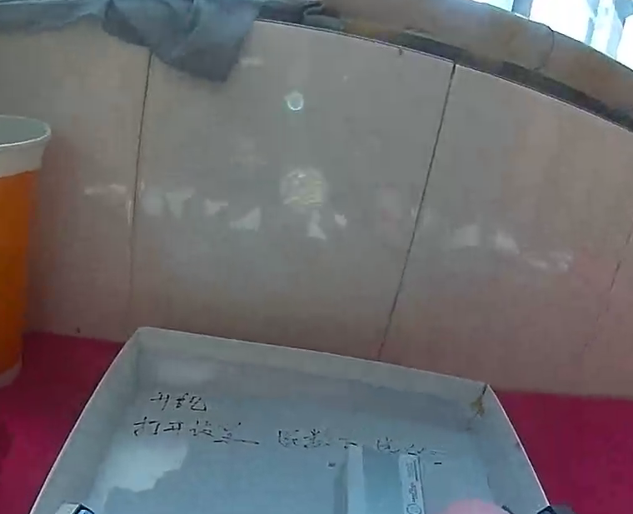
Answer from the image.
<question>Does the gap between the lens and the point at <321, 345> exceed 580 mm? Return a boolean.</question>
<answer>False</answer>
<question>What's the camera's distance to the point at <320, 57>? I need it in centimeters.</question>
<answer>Approximately 31.6 cm.</answer>
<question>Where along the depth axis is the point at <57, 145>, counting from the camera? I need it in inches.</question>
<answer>Approximately 12.2 in.</answer>
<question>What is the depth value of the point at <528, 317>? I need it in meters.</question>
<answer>Approximately 0.400 m.</answer>
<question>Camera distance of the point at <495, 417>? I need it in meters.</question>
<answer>Approximately 0.316 m.</answer>
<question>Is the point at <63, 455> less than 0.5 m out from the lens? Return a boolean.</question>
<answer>True</answer>
